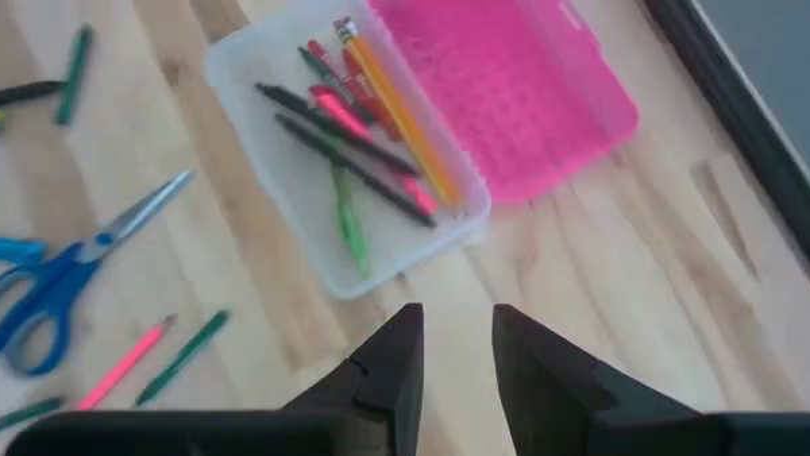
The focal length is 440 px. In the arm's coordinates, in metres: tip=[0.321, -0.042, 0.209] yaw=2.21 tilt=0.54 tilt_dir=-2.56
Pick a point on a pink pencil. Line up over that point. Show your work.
Pink pencil: pixel (153, 336)
Where the gripper would land: (422, 324)
Gap right in the image ≈ -0.196 m
Gap up in the image ≈ -0.009 m
Image right, in the arm's axes = (cos(yaw), sin(yaw)) = (cos(2.21), sin(2.21)) = (-0.597, 0.803)
Image up, in the arm's axes = (-sin(yaw), cos(yaw)) = (-0.803, -0.597)
Move = gap right × image right + gap up × image up = -0.196 × (-0.597, 0.803) + (-0.009) × (-0.803, -0.597) = (0.124, -0.152) m
Goal = tip + move = (0.321, -0.042) + (0.124, -0.152) = (0.445, -0.194) m
Distance to move = √(0.124² + (-0.152)²) = 0.196 m
Lined up to begin with (within 0.02 m)? 0.196 ≥ 0.02, so no
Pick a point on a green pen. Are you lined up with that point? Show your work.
Green pen: pixel (201, 339)
Where the gripper would land: (422, 324)
Gap right in the image ≈ -0.161 m
Gap up in the image ≈ -0.011 m
Image right, in the arm's axes = (cos(yaw), sin(yaw)) = (cos(2.21), sin(2.21)) = (-0.597, 0.803)
Image up, in the arm's axes = (-sin(yaw), cos(yaw)) = (-0.803, -0.597)
Move = gap right × image right + gap up × image up = -0.161 × (-0.597, 0.803) + (-0.011) × (-0.803, -0.597) = (0.105, -0.123) m
Goal = tip + move = (0.321, -0.042) + (0.105, -0.123) = (0.426, -0.165) m
Distance to move = √(0.105² + (-0.123)²) = 0.162 m
Lined up (within 0.02 m)? 0.162 ≥ 0.02, so no
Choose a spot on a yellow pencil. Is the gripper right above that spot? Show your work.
Yellow pencil: pixel (357, 46)
Where the gripper would land: (422, 324)
Gap right in the image ≈ -0.052 m
Gap up in the image ≈ 0.220 m
Image right, in the arm's axes = (cos(yaw), sin(yaw)) = (cos(2.21), sin(2.21)) = (-0.597, 0.803)
Image up, in the arm's axes = (-sin(yaw), cos(yaw)) = (-0.803, -0.597)
Move = gap right × image right + gap up × image up = -0.052 × (-0.597, 0.803) + 0.220 × (-0.803, -0.597) = (-0.146, -0.173) m
Goal = tip + move = (0.321, -0.042) + (-0.146, -0.173) = (0.175, -0.215) m
Distance to move = √((-0.146)² + (-0.173)²) = 0.226 m
Lined up (within 0.02 m)? 0.226 ≥ 0.02, so no
